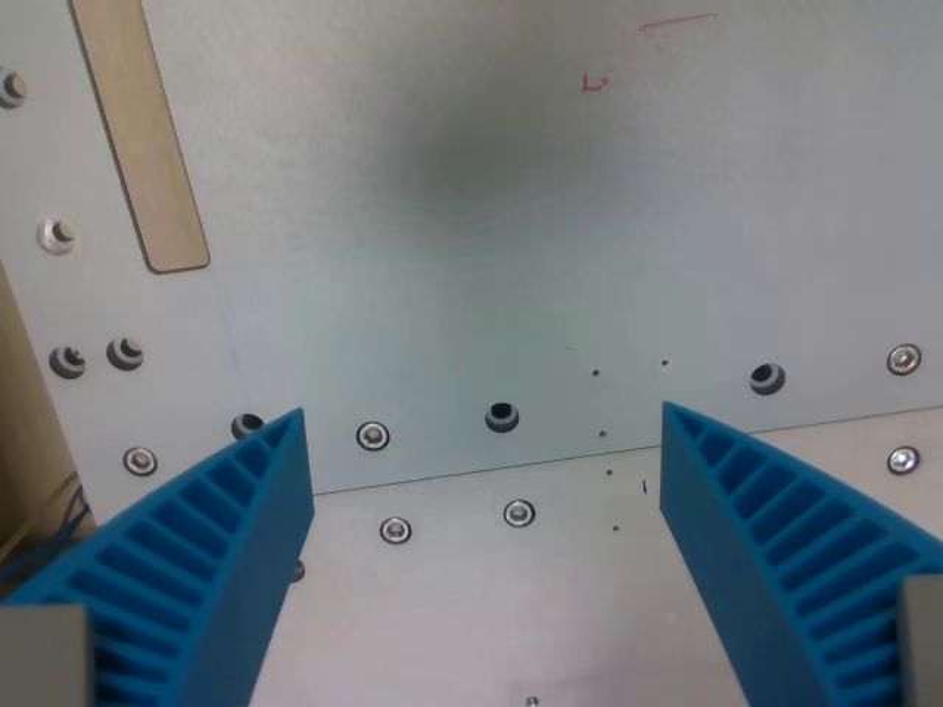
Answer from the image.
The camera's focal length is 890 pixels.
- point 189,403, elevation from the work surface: 0.000 m
